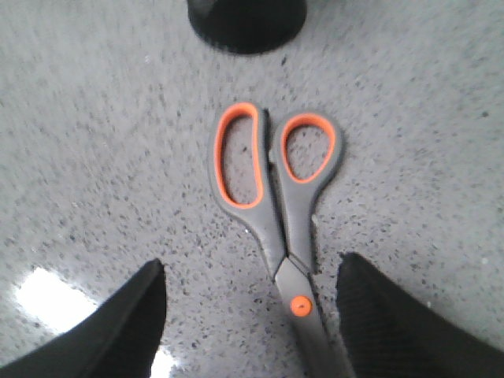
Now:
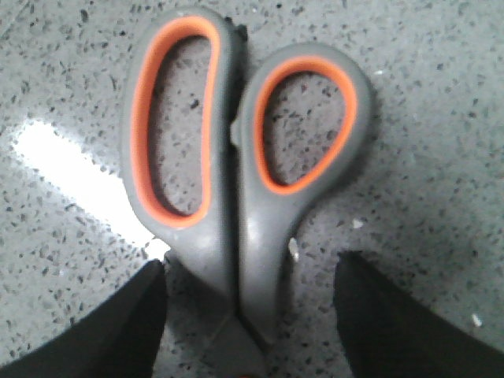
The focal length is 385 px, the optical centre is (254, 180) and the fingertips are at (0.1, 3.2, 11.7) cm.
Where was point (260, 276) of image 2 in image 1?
[298, 232]
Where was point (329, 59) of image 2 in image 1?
[315, 114]
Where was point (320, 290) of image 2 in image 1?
[336, 242]
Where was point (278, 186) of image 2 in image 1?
[299, 180]
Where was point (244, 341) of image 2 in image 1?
[294, 273]
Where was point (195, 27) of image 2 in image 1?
[243, 109]
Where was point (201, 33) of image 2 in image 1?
[246, 112]
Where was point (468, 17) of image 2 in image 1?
[384, 91]
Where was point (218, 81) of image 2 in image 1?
[259, 131]
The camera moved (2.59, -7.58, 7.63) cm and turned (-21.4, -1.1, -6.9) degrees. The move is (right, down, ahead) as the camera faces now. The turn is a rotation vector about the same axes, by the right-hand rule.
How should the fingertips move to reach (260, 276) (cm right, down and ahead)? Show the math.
Match in image 1: (298, 232)
Lens distortion: small
Corrected for the turn = (298, 232) rotated by (21.4, 1.1, 6.9) degrees = (309, 92)
Shift in y = 92 − 276 = -184 px
Pixels from centre = 92 − 180 = -88 px
Depth = (focal length × move down − pixels from centre × move ahead) / shift = (385 × (-7.58) − (-88) × 7.63) / (-184) = (-2918.3 − (-671.44)) / (-184) = -2246.86 / (-184) = 12.2 cm
Right of the camera = (x − centre x) × depth / focal length = (260 − 254) × 12.2 / 385 = 0.2 cm
Down from the camera = (y − centre y) × depth / focal length = (276 − 180) × 12.2 / 385 = 3.0 cm
Offset = (right, down, depth) − fingertips = (0.2, 3.0, 12.2) − (0.1, 3.2, 11.7) = (0.1, -0.2, 0.5) cm
Between the fingers? yes
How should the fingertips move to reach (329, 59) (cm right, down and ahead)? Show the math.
Match in image 1: (315, 114)
Lens distortion: small
Corrected for the turn = (315, 114) rotated by (21.4, 1.1, 6.9) degrees = (350, -42)
Shift in y = -42 − 59 = -101 px
Pixels from centre = -42 − 180 = -222 px
Depth = (focal length × move down − pixels from centre × move ahead) / shift = (385 × (-7.58) − (-222) × 7.63) / (-101) = (-2918.3 − (-1693.86)) / (-101) = -1224.44 / (-101) = 12.1 cm
Right of the camera = (x − centre x) × depth / focal length = (329 − 254) × 12.1 / 385 = 2.4 cm
Down from the camera = (y − centre y) × depth / focal length = (59 − 180) × 12.1 / 385 = -3.8 cm
Offset = (right, down, depth) − fingertips = (2.4, -3.8, 12.1) − (0.1, 3.2, 11.7) = (2.3, -7.0, 0.4) cm
Between the fingers? no
